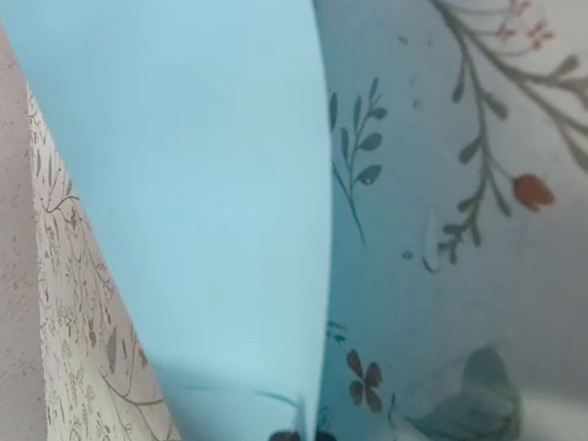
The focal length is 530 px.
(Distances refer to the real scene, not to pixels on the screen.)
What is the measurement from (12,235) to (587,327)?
24.62 inches

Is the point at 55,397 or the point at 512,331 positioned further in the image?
the point at 55,397

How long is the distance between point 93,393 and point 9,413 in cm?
32.4

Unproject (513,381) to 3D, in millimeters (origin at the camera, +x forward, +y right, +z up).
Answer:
(86, 35, -23)

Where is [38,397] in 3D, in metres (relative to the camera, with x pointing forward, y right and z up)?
(0.629, -0.288, -0.183)

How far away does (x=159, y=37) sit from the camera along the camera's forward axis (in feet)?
0.386

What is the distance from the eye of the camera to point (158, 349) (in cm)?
14.1

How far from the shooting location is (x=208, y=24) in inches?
4.23

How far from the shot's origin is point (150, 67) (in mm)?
121

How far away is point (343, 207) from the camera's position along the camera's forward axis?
0.117m

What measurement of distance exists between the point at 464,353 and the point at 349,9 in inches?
2.64

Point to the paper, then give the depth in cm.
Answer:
(192, 113), 11.6 cm

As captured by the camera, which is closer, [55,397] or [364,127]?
[364,127]

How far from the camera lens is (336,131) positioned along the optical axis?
0.116 m

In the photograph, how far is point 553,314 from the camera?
0.260ft

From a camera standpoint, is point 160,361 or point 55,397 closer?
point 160,361

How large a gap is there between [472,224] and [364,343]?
39mm

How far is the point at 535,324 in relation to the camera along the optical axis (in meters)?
0.082
